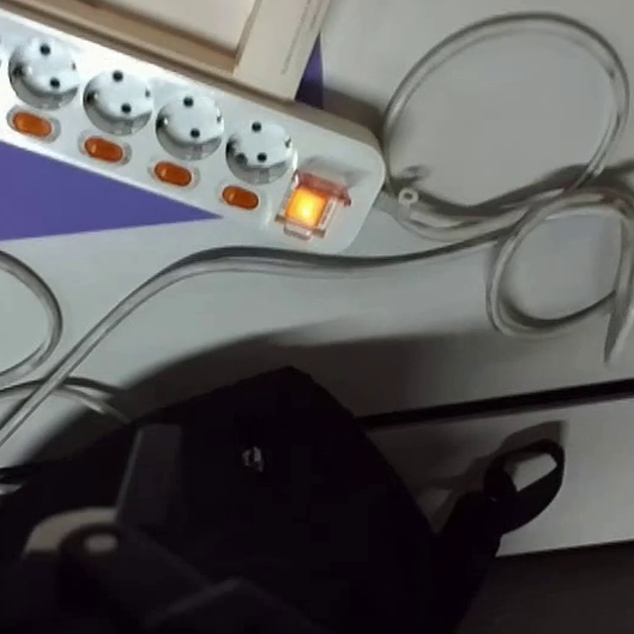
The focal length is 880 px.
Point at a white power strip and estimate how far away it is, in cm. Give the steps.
Position in the image: (266, 163)
Edge pixels: (79, 166), (120, 51)
Size in pixels = √((120 − 79)² + (166 − 51)²) = 122 px
Real size ≈ 7.1 cm
Distance from the camera = focal length × real size / size in pixels = 880 × 7.1 / 122 = 51.2 cm
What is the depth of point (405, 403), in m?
0.658
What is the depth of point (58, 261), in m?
0.588
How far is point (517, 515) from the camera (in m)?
0.677
